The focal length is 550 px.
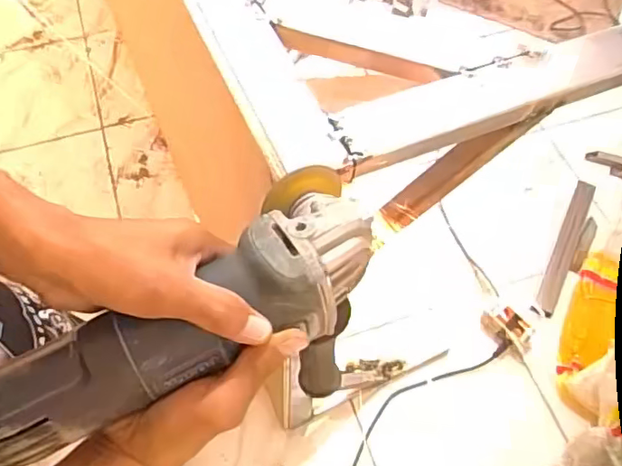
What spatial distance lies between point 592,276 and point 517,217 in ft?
0.698

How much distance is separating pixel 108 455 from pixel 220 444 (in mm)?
828

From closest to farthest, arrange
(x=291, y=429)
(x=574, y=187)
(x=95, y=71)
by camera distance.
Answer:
(x=291, y=429) < (x=574, y=187) < (x=95, y=71)

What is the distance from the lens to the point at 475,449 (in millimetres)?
1091

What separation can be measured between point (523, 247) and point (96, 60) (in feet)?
4.289

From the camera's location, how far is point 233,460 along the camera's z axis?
1.097 m

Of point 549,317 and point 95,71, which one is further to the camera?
point 95,71

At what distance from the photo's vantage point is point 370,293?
124.6 cm

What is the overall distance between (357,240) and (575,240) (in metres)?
1.128

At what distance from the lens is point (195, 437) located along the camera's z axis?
1.016 feet

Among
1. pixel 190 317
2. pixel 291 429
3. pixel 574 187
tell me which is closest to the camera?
pixel 190 317

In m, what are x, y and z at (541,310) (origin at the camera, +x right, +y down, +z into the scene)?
(0.508, 0.170, 1.213)

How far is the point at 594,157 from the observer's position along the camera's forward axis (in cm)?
143.0

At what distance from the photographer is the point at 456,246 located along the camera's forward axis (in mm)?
1283

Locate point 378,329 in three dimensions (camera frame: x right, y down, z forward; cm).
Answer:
(14.6, 20.9, 119.9)

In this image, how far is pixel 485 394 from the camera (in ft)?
3.808

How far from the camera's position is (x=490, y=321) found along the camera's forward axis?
1180mm

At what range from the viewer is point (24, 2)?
173.8 centimetres

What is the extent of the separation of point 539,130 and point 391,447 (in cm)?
90.6

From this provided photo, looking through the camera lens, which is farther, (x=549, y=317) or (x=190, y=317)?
(x=549, y=317)

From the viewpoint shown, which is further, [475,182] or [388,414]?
[475,182]

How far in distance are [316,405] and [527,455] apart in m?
0.417

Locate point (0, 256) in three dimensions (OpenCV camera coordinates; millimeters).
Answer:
(-162, 12, 287)
